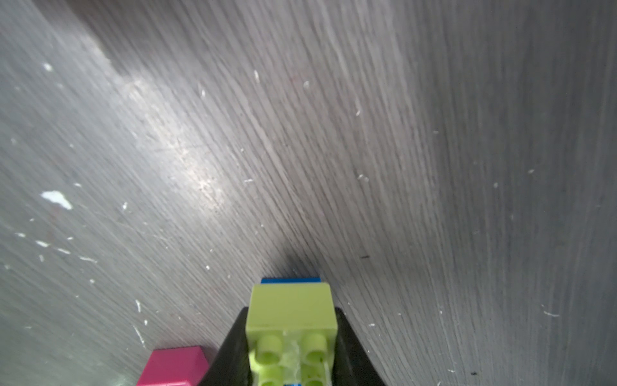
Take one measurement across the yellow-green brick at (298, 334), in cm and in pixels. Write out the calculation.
Physical span ≈ 3.1 cm
Edges: (246, 334), (336, 334)
Apparent span = 336 - 246 = 90 px
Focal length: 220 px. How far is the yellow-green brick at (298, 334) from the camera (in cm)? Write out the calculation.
Depth = focal length · physical span / apparent span = 220 · 3.1 / 90 = 7.6 cm
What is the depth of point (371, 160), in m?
0.087
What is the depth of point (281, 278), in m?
0.115
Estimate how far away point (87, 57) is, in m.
0.070
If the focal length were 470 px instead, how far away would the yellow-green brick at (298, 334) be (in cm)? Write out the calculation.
Depth = focal length · physical span / apparent span = 470 · 3.1 / 90 = 16.2 cm
